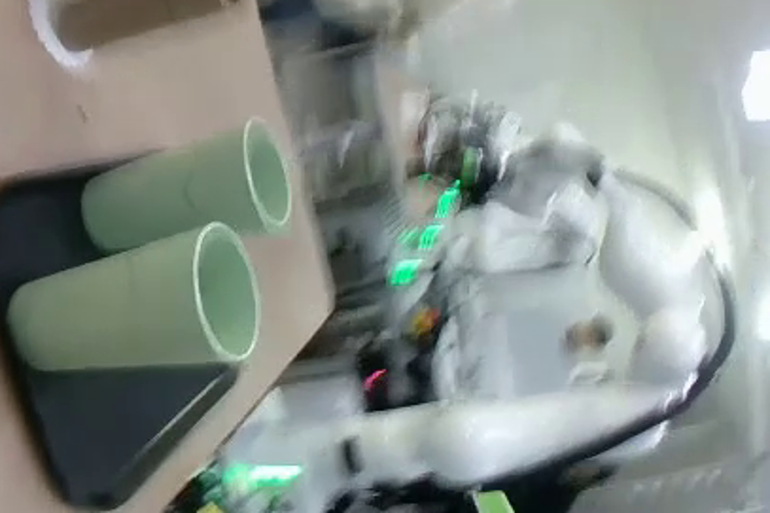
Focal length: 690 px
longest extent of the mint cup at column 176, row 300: 17.3 cm.
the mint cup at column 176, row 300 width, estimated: 7.2 cm.
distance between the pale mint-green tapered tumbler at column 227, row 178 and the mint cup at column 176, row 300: 13.3 cm.
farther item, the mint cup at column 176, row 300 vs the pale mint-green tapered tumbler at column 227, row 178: The pale mint-green tapered tumbler.
